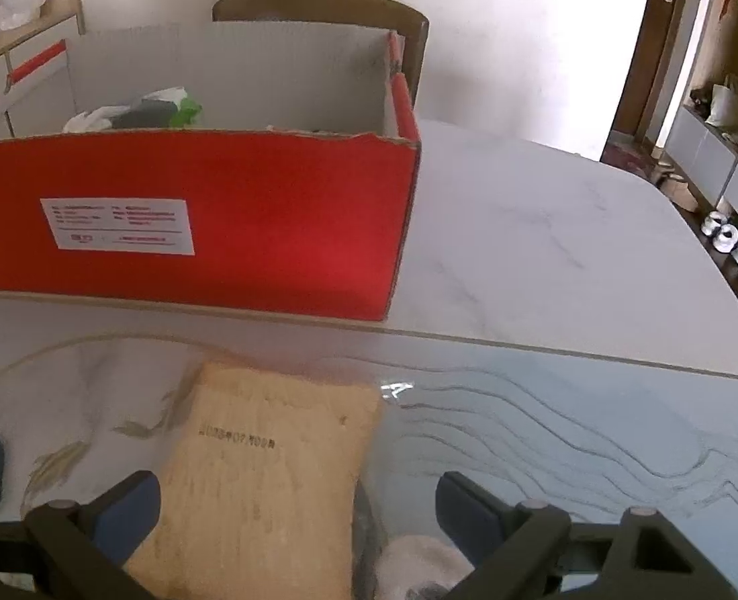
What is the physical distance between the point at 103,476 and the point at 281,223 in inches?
5.42

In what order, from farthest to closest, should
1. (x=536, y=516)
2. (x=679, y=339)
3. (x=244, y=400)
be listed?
1. (x=679, y=339)
2. (x=244, y=400)
3. (x=536, y=516)

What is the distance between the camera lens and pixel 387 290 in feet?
0.83

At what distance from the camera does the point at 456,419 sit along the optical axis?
0.757ft

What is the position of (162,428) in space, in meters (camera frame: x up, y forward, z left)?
(-0.057, 0.206, 0.093)

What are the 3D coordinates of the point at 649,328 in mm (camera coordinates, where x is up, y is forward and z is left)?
(-14, 300, -191)

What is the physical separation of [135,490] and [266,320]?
163 mm

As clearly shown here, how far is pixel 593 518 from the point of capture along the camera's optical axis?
0.656ft

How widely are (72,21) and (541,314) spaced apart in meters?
1.16

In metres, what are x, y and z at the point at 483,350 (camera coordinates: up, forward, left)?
(-0.026, 0.265, -0.062)

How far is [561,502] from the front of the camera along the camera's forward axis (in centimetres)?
20.5

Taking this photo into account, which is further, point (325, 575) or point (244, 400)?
point (244, 400)

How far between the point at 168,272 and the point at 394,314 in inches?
4.84

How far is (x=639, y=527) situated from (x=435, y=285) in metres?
0.23

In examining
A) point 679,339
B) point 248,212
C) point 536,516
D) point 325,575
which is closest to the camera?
point 536,516

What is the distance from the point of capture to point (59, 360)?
224 mm

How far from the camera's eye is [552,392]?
0.823 feet

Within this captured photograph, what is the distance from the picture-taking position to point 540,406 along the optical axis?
24.2cm

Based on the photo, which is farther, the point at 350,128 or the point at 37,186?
the point at 350,128

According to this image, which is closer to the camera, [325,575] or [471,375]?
[325,575]

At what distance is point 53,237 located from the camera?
0.22 m

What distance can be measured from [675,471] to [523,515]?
0.20 metres

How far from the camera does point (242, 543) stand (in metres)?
0.15
